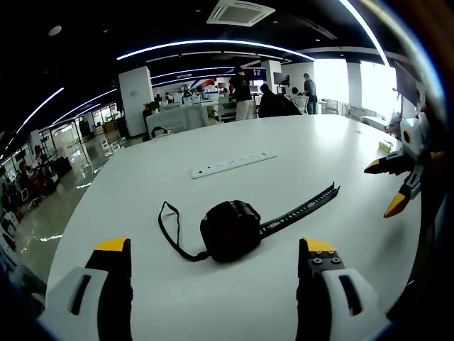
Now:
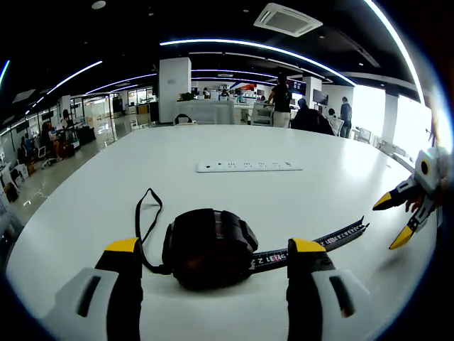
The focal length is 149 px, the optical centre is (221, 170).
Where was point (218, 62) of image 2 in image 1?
[176, 65]
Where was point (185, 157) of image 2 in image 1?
[177, 168]
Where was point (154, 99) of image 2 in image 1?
[119, 114]
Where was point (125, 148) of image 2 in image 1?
[116, 172]
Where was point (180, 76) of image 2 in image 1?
[141, 86]
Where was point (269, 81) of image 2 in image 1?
[228, 72]
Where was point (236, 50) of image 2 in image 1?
[192, 49]
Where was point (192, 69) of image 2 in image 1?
[151, 77]
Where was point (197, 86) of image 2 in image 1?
[159, 92]
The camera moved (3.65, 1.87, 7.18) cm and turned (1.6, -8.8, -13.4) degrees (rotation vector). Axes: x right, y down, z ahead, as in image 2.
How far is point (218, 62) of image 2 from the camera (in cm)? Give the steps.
Match in image 1: (176, 65)
Lens distortion: too large to triangulate
Depth: about 468.3 cm
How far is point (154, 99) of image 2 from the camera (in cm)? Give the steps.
Match in image 1: (119, 114)
Lens distortion: too large to triangulate
Depth: about 480.8 cm
